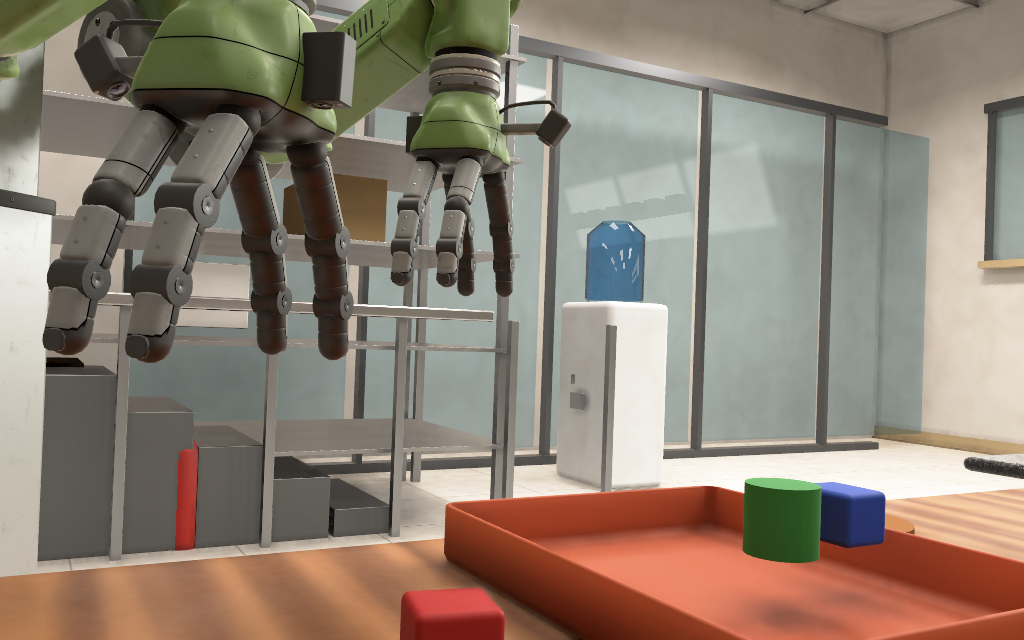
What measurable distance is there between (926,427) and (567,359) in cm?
446.1

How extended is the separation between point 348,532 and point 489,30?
10.945ft

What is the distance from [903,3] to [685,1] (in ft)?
6.88

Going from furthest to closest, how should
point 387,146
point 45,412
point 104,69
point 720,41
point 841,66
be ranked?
1. point 841,66
2. point 720,41
3. point 387,146
4. point 45,412
5. point 104,69

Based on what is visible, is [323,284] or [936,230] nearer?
[323,284]

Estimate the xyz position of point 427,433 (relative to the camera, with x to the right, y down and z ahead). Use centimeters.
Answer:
(-42.9, 57.6, 449.8)

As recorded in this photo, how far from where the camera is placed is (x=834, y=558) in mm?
501

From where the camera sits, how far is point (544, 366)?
6.13 meters

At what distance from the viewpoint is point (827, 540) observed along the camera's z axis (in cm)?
43.0

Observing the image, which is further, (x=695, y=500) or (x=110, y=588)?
(x=695, y=500)

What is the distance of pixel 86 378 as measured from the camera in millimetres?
3294

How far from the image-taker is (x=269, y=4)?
38.3 centimetres

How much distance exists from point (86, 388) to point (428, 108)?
301.3 centimetres

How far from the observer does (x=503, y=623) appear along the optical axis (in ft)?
1.01

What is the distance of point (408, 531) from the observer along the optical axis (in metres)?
3.91

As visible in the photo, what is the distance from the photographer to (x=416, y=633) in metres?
0.30

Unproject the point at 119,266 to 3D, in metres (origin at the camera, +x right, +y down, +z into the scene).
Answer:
(-2.397, -0.327, 5.410)

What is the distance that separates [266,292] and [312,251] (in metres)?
0.04

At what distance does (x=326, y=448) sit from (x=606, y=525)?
3394 mm

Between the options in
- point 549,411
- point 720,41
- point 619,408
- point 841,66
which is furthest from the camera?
point 841,66

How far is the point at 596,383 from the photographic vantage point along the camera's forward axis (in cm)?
521.2

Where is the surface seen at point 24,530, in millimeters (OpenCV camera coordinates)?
(-471, 203, 856)

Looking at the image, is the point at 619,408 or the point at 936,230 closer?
the point at 619,408
